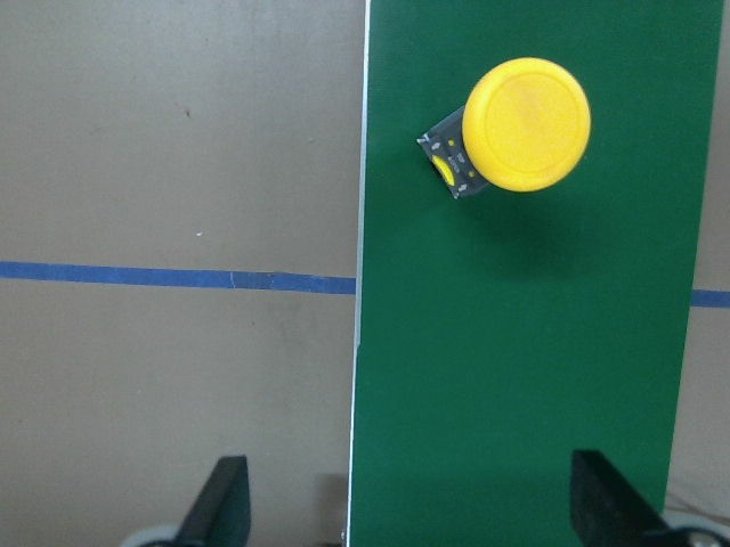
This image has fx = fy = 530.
Query: Determine the lateral and vertical displacement of the end effector required to align it with the yellow button seen at (x=526, y=130) in the gripper's own frame. Answer in mm. Just the number. Count left and down as positive.
Result: (-36, -100)
Query: distance from camera to the yellow button seen at (x=526, y=130)? Answer in mm. Just the number.
Result: 160
